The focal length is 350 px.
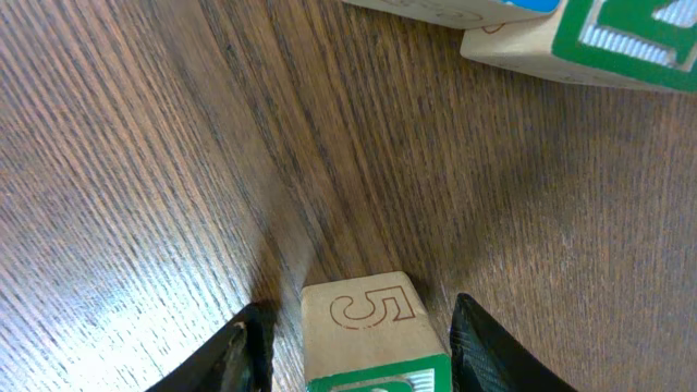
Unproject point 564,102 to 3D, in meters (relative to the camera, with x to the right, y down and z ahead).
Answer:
(0.055, -0.024, 0.090)

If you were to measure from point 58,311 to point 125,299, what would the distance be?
0.053 ft

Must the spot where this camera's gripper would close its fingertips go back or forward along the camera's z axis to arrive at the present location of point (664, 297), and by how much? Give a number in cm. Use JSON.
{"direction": "forward", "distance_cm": 2.6}

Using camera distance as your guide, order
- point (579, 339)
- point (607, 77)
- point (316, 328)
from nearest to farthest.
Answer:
point (607, 77) → point (316, 328) → point (579, 339)

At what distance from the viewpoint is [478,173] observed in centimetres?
9.3

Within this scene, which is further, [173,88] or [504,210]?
[504,210]

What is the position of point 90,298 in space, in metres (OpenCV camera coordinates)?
(-0.065, 0.026, 0.088)

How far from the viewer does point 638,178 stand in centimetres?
10.2

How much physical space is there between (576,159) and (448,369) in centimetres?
6.6

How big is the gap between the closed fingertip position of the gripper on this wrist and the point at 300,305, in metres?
0.014

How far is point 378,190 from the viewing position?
0.090 metres

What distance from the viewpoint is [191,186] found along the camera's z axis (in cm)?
8.2

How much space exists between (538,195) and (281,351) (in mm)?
86

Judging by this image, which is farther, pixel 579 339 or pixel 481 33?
pixel 579 339

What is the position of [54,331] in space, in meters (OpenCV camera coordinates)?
(-0.075, 0.035, 0.090)

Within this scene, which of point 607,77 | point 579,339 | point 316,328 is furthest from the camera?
point 579,339

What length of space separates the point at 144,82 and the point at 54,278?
2.10 inches

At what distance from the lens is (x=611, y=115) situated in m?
0.093

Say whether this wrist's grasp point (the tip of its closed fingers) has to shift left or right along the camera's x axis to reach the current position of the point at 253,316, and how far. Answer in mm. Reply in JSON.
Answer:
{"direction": "left", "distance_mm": 23}

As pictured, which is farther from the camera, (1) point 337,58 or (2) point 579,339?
(2) point 579,339

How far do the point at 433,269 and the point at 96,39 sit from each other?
3.79 inches

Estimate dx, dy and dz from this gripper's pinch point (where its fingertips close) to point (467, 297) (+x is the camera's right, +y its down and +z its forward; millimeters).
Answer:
(33, -6, 1)

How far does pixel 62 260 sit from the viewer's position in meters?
0.083

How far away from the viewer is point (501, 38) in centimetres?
6.4

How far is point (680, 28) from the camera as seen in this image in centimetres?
5.5

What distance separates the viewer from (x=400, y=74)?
81mm
